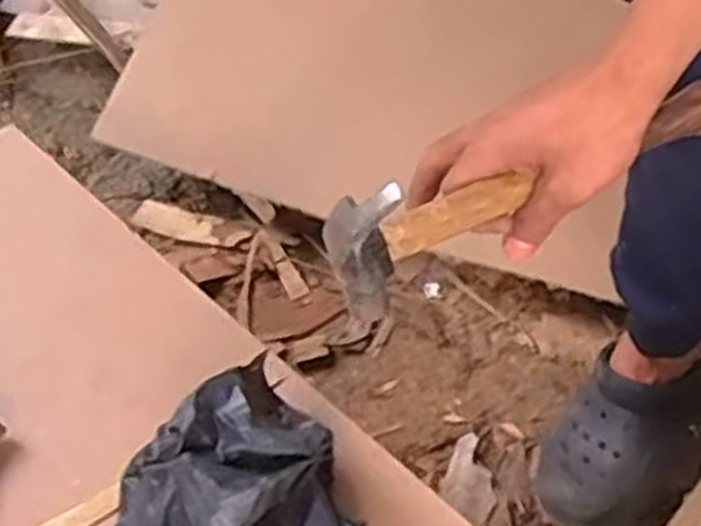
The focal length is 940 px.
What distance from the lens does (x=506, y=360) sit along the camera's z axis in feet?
3.624

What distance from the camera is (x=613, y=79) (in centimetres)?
44.6

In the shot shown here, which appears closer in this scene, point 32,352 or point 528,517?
point 32,352

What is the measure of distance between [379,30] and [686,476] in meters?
0.704

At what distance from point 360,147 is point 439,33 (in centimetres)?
20.6

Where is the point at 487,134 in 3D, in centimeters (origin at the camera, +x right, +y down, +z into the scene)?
(7.2, -6.8, 48.1)

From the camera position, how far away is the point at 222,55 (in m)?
1.269

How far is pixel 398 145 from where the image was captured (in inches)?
48.64

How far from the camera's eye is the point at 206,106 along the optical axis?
124.1 cm

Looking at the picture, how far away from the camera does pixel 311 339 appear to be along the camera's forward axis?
113.6 centimetres

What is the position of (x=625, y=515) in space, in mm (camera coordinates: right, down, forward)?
(267, 243, 911)

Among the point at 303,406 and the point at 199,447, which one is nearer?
the point at 199,447

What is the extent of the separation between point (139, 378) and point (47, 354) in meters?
0.084

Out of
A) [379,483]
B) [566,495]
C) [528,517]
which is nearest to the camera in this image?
[379,483]

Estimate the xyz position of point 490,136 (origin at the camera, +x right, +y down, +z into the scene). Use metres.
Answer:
(0.073, -0.066, 0.479)

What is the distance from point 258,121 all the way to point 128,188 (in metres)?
0.216

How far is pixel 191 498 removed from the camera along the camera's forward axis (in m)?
0.581

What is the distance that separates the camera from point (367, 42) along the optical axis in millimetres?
1284

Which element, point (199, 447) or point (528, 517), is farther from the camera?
point (528, 517)

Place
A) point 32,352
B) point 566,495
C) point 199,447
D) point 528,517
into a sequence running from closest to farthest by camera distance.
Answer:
point 199,447 → point 32,352 → point 566,495 → point 528,517

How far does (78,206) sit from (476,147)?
19.89 inches

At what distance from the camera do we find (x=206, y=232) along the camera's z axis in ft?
4.145

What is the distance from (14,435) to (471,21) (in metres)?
0.827
